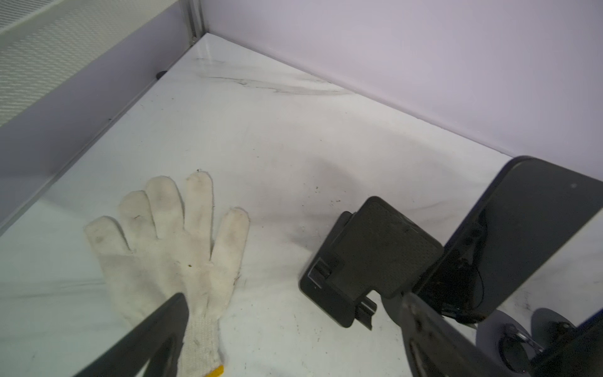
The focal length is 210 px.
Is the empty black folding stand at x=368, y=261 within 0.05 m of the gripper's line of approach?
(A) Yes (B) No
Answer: (B) No
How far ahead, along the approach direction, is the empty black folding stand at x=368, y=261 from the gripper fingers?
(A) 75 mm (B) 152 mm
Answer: (A) 75 mm
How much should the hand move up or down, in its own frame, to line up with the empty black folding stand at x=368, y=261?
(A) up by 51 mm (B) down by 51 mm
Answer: (B) down by 51 mm
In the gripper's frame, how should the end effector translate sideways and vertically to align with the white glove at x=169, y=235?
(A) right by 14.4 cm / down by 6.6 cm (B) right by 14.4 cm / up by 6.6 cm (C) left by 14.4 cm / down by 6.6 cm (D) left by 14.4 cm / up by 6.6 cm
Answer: (C) left by 14.4 cm / down by 6.6 cm
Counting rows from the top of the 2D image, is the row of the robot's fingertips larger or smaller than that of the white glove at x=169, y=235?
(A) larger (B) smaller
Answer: (A) larger
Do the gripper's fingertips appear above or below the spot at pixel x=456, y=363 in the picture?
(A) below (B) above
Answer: (B) above
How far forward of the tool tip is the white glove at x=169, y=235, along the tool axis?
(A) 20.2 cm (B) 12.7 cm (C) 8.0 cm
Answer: (B) 12.7 cm
